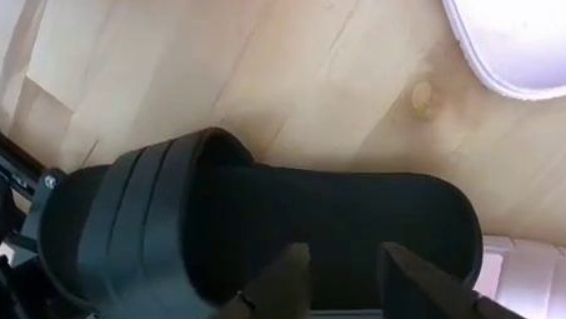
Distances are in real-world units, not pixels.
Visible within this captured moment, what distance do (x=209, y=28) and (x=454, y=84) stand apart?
5.91 inches

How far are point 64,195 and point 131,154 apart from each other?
88 millimetres

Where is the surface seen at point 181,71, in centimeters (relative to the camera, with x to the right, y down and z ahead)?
(-6.6, -5.7, 27.1)

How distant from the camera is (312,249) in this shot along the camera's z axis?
207 millimetres

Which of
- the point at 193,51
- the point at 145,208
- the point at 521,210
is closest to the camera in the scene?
the point at 145,208

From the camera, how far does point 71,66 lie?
29.3cm

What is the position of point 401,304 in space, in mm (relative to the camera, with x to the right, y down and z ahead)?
(24, 29, 79)

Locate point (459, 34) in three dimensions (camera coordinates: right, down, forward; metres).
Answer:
(0.086, -0.061, 0.200)

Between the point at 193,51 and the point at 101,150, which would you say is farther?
the point at 101,150

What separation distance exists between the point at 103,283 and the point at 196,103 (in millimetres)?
126

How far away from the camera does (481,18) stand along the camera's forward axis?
188 millimetres

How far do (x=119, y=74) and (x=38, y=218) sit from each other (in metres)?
0.119

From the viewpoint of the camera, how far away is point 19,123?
0.318m

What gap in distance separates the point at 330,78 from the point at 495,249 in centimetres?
14.0

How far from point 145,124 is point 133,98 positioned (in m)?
0.019

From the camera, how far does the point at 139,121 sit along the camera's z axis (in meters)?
0.289

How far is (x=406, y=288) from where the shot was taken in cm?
7.6

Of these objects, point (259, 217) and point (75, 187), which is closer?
point (259, 217)

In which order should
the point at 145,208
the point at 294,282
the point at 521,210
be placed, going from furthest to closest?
the point at 521,210, the point at 145,208, the point at 294,282

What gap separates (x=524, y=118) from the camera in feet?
0.718

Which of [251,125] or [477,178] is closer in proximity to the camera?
[477,178]

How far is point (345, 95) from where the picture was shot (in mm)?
244

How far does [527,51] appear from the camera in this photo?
0.600ft
